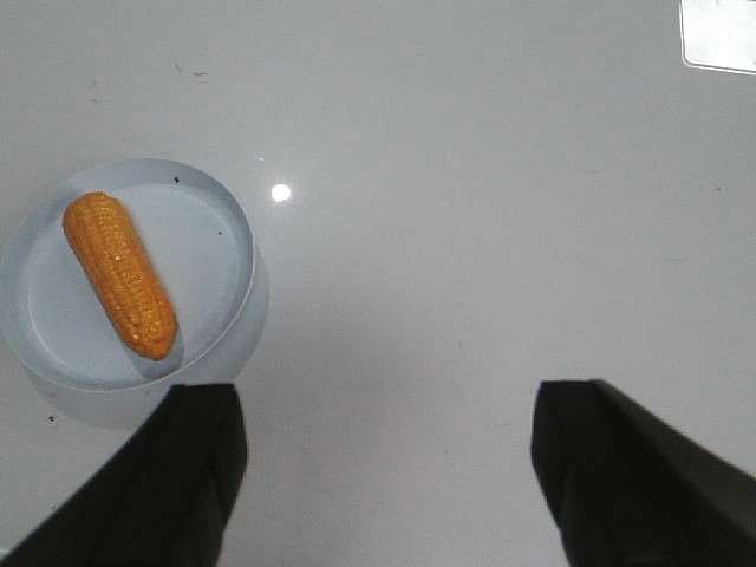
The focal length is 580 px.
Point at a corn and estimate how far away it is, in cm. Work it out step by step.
Position in the image: (98, 227)
Edges: (83, 196), (163, 357)
Size in the image = √((163 − 83)² + (357 − 196)²) = 180 px
Actual size ≈ 13.0 cm
Distance = focal length × actual size / size in the image = 580 × 13.0 / 180 = 41.9 cm
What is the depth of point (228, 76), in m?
0.514
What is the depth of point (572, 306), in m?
0.430
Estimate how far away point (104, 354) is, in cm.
41.6
